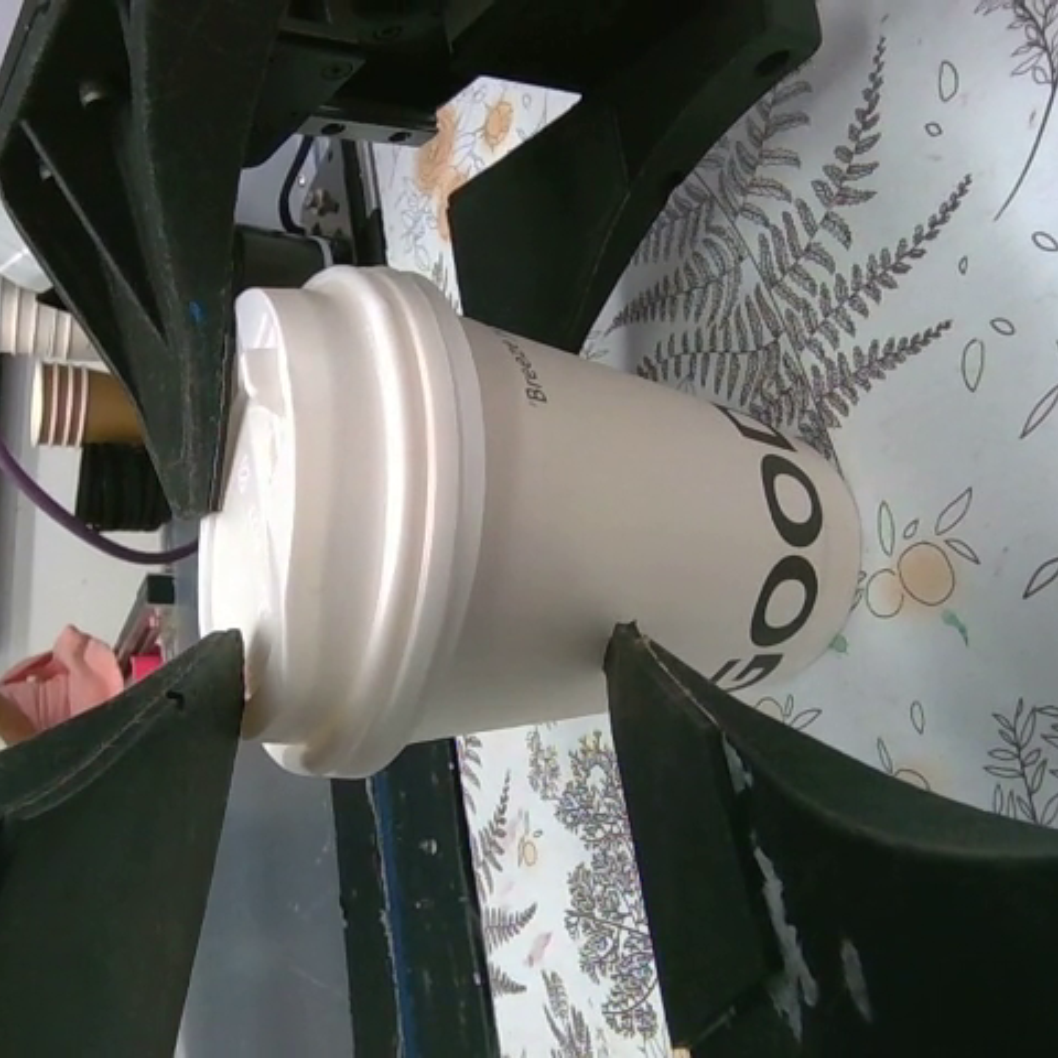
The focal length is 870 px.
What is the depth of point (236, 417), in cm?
16.6
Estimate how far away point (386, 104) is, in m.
0.208
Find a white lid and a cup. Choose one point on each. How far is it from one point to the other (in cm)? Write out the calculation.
White lid: pixel (340, 541), depth ≈ 12.1 cm
Cup: pixel (459, 497), depth ≈ 12.1 cm
Gap in the image plane ≈ 1.8 cm
Depth gap = 12.1 − 12.1 = 0.0 cm
Straight-line distance = √(gap in the image plane² + depth gap²) = √(1.8² + 0.0²) = 1.8 cm
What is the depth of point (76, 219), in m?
0.174
